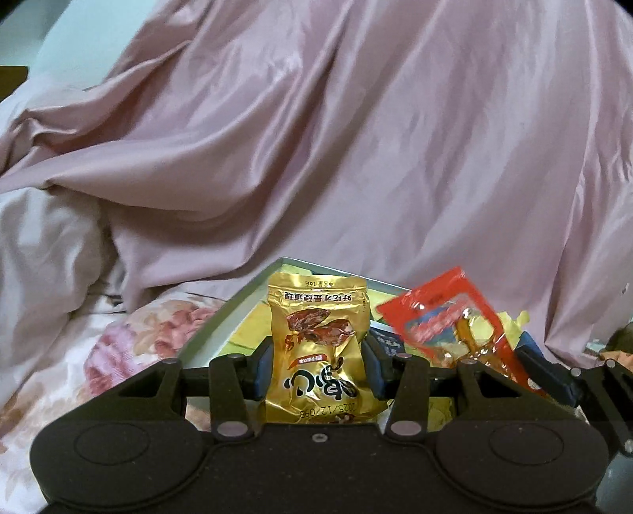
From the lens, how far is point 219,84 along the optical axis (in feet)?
1.091

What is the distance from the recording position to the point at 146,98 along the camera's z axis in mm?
324

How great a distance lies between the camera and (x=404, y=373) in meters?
0.088

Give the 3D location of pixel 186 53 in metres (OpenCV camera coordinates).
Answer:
(-0.187, -0.307, 0.299)

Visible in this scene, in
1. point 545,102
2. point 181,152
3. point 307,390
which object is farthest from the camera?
point 545,102

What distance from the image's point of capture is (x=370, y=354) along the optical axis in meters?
0.120

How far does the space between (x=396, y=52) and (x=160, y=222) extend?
0.435 m

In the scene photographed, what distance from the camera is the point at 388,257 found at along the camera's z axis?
46.6 centimetres

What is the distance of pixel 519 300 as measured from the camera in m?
0.495

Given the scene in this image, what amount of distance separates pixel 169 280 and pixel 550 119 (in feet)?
1.995

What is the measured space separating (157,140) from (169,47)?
0.585 ft

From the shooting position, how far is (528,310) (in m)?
0.504

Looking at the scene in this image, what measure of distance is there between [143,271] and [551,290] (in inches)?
28.93

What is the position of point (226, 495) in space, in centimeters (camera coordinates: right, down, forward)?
(-1.7, 4.0, 3.9)

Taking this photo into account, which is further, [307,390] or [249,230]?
[249,230]

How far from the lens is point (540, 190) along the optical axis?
380 mm

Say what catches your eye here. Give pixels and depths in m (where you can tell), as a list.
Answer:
- open box [222, 328]: 0.252 m
- red packet [447, 312]
- gold snack packet [317, 348]: 0.141 m

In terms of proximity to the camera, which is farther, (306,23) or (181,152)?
(306,23)
